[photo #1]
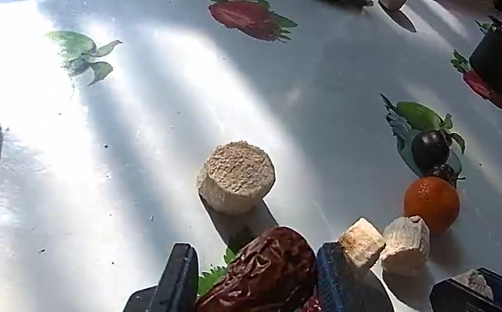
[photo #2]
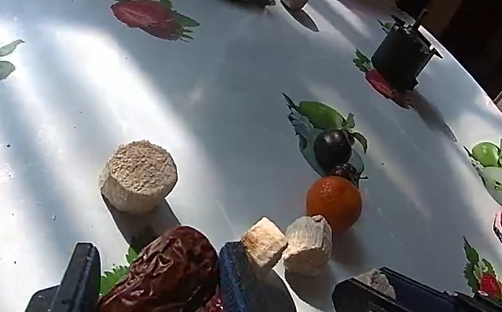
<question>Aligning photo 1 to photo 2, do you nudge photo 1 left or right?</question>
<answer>left</answer>
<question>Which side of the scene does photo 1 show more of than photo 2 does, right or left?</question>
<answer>left</answer>
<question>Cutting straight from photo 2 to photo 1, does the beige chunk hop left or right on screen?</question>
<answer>right</answer>
